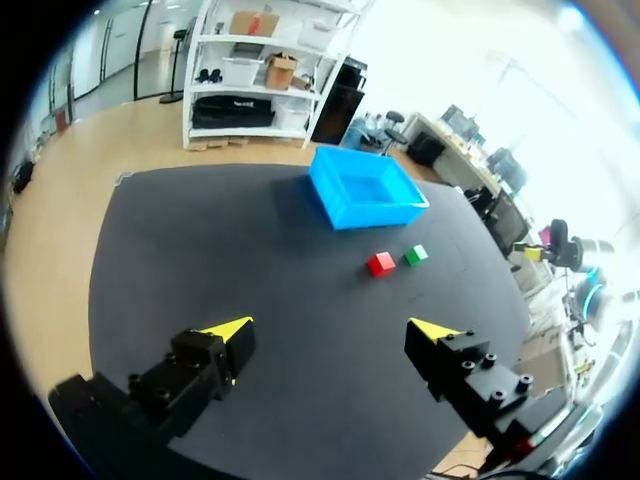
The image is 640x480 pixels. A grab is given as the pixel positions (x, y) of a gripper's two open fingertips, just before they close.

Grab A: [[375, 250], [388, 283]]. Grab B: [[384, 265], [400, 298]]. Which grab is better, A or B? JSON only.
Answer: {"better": "A", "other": "finger_hits_object"}

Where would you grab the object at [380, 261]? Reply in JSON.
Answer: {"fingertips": [[369, 251], [385, 283]]}

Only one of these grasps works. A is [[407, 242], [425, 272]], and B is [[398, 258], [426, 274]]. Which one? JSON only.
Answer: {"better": "A", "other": "slips"}

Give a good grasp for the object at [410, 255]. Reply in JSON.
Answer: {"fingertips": [[399, 249], [426, 265]]}

